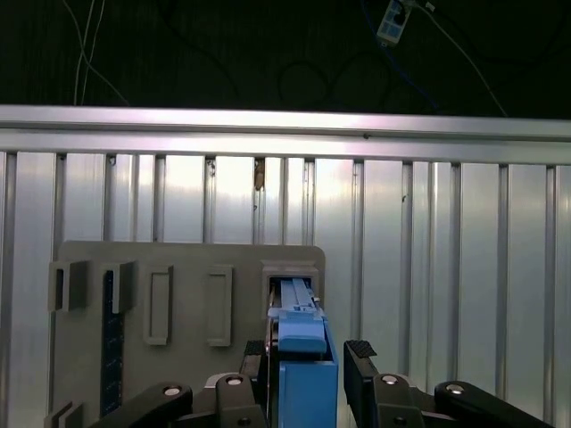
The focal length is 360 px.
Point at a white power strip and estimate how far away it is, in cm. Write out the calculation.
Location: (389, 31)
Opposite edges: (384, 17), (404, 26)
Span in the image = √((404 - 384)² + (26 - 17)²) = 22 px
Physical span ≈ 7.1 cm
Depth = focal length · physical span / span in the image = 360 · 7.1 / 22 = 116.2 cm
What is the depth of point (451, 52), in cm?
112.0
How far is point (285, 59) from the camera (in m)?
1.11
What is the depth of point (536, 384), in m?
0.28
